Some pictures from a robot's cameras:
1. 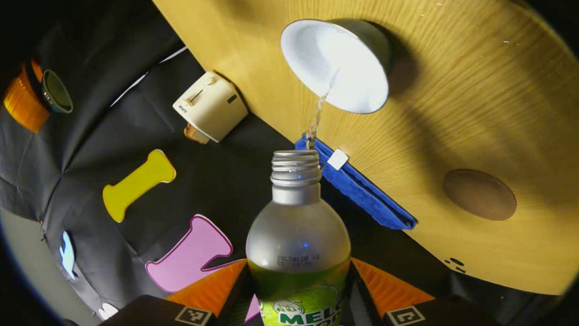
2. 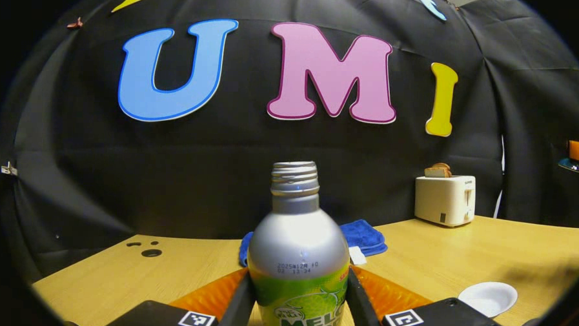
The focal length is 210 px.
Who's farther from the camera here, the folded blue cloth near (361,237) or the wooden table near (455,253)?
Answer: the folded blue cloth
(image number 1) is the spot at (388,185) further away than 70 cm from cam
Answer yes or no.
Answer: no
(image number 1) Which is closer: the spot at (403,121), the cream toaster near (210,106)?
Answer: the spot at (403,121)
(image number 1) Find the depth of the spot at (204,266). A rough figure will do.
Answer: ~36 cm
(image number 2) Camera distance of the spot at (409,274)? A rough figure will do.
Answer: ~21 cm
